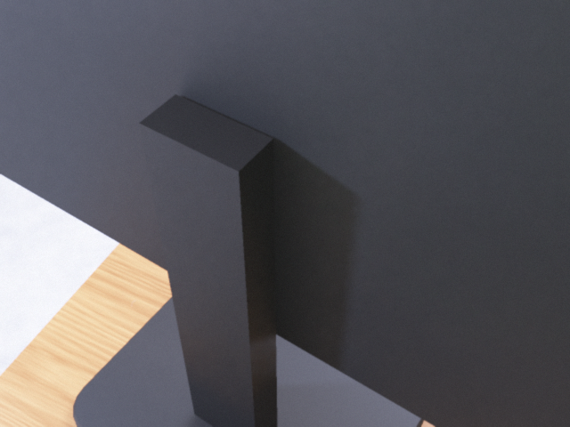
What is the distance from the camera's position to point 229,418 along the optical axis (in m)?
0.481

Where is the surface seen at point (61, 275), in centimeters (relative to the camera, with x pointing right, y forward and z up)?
(-52.7, 170.2, -14.6)

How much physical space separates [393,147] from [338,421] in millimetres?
294

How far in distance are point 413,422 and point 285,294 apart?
185mm

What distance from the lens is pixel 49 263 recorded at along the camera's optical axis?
1726 mm

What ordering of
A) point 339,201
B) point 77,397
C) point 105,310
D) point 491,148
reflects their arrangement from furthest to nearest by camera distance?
point 105,310 > point 77,397 > point 339,201 > point 491,148

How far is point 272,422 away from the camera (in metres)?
0.493

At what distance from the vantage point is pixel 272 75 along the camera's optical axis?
289mm

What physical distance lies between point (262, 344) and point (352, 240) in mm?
113

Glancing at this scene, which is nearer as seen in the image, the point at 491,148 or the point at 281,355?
the point at 491,148

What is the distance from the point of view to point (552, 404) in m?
0.316

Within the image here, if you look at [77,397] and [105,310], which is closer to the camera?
[77,397]

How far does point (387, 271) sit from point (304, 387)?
23.1 centimetres

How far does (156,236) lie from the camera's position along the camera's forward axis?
17.20 inches

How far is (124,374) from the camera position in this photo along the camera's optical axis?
538mm

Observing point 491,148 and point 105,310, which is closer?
point 491,148

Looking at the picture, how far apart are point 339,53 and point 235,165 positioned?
67mm

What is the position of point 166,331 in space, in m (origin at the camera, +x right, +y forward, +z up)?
(-0.092, 0.564, -0.092)

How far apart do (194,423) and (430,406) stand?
0.657 feet

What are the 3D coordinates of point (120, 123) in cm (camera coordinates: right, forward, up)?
(-8.7, 38.0, 4.8)

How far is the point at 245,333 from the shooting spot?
38.7 centimetres

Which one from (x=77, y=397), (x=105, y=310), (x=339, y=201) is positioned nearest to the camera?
(x=339, y=201)

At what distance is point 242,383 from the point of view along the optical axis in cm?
43.2
